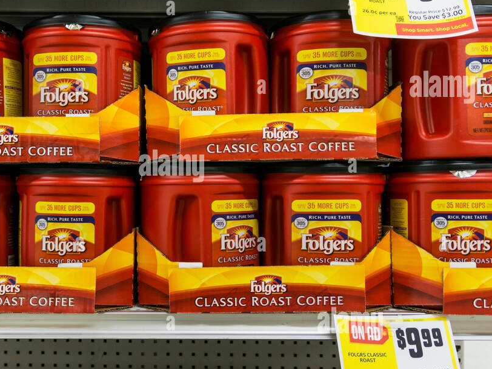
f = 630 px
The longest visible dimension of the orange and yellow cardboard tray front at (274, 133) is 0.316 m.
In this image, the depth of the yellow price tag at (398, 361) is roughly 0.761 m.
The distance between the lens and the black plastic lid at (451, 166) is 0.794 m.
